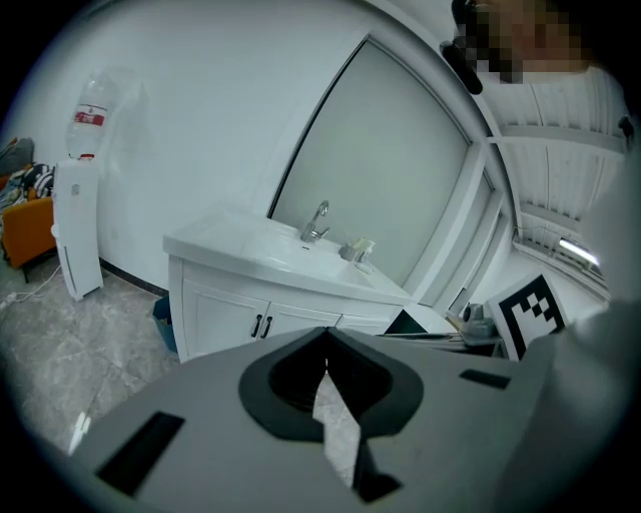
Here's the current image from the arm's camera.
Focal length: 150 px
Question: How far away from the viewer does the spot at pixel (x=459, y=217) sit in inches? Answer in a sentence.
Answer: Along the camera's viewing axis, the spot at pixel (x=459, y=217) is 49.5 in out.

Question: Which one is more distant from the lens: the spot at pixel (x=363, y=306) or the spot at pixel (x=269, y=156)? Answer in a sentence.
Answer: Of the spot at pixel (x=363, y=306) and the spot at pixel (x=269, y=156), the one sitting further away is the spot at pixel (x=269, y=156).

Question: Who's farther from the camera here, the spot at pixel (x=324, y=317) or the spot at pixel (x=238, y=236)? Answer in a sentence.
Answer: In this photo, of the spot at pixel (x=324, y=317) and the spot at pixel (x=238, y=236), the more distant one is the spot at pixel (x=324, y=317).

Question: Estimate the camera's range to the spot at pixel (x=216, y=264). I need it in inches. Answer in a sentence.
Answer: The spot at pixel (x=216, y=264) has a depth from the camera of 13.5 in.

Question: How far off is the spot at pixel (x=324, y=317) from the spot at pixel (x=459, y=217) in inches? Answer in a sentence.
Answer: The real-world distance between the spot at pixel (x=459, y=217) and the spot at pixel (x=324, y=317) is approximately 67.2 in.

